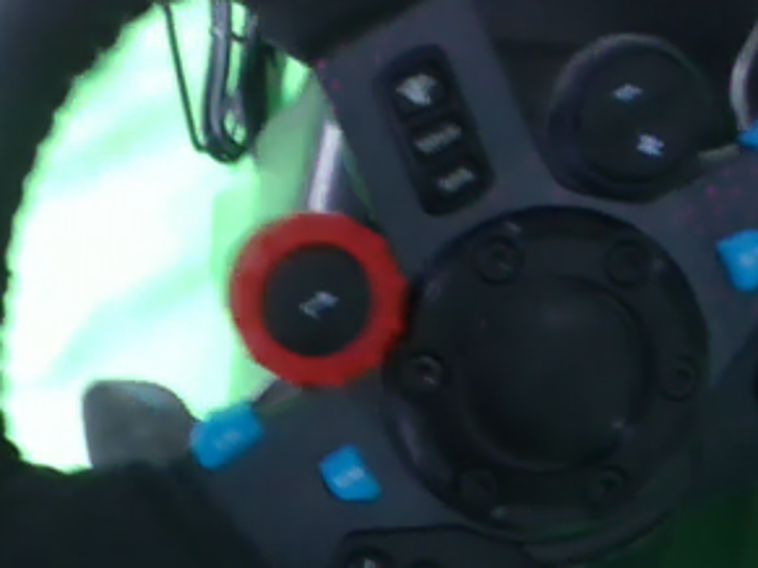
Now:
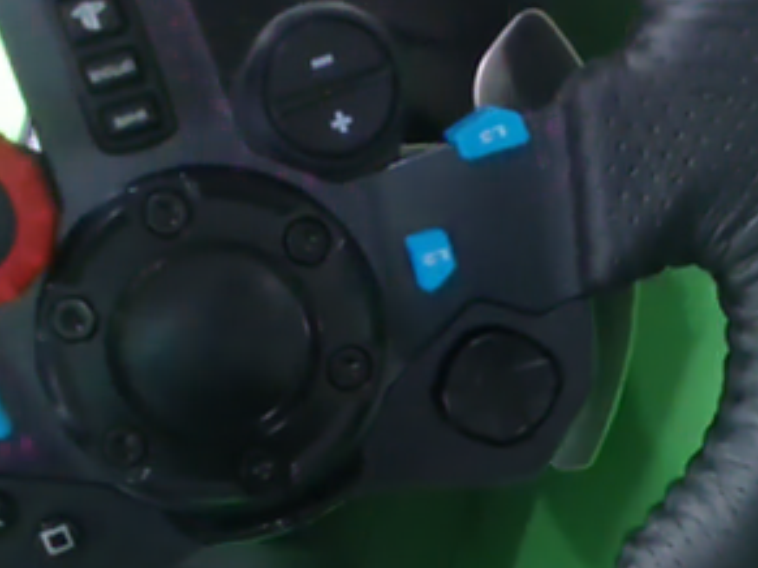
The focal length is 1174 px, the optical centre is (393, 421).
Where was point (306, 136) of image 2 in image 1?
[618, 166]
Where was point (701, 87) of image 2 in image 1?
out of view
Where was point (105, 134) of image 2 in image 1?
[435, 197]
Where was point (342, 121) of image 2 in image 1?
[651, 144]
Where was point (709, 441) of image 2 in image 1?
out of view
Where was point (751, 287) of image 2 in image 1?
out of view
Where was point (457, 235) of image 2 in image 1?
out of view
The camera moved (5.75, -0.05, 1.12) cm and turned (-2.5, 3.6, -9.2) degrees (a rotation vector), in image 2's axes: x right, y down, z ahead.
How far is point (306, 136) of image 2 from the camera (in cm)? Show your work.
In image 1: (618, 166)
Lens distortion: small
With the camera's turn undone = (618, 166) rotated by (2.5, -3.6, 9.2) degrees = (586, 149)
Parallax in x = 586 - 306 = 280 px
Pixels from centre = 586 - 393 = 193 px
Depth = (focal length * move right - pixels from centre * move ahead) / parallax = (1174 * 5.75 - 193 * 1.12) / 280 = (6750.5 - 216.16) / 280 = 6534.34 / 280 = 23.3 cm
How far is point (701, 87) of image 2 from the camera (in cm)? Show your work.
In image 1: out of view, so can't triangulate
Depth by eye: about 23.2 cm
